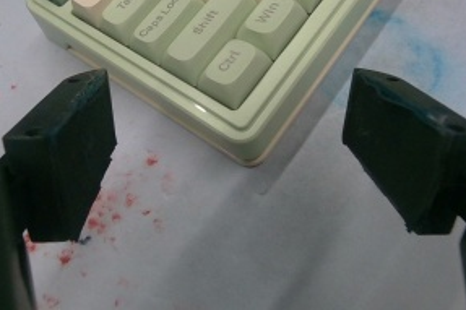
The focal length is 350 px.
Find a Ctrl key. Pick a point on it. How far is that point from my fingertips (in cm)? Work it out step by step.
Where the fingertips would meet: pixel (227, 100), depth ≈ 10.8 cm
Ctrl key: pixel (234, 72), depth ≈ 11.9 cm
Ahead = object depth − fingertip depth = 11.9 − 10.8 = 1.1 cm
Right of the fingertips ≈ 0.3 cm
Down from the fingertips ≈ -1.0 cm
Distance = √(ahead² + right² + down²) = √(1.1² + 0.3² + (-1.0)²) = 1.5 cm
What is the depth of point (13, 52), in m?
0.205
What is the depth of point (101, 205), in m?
0.144
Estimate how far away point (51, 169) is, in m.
0.073
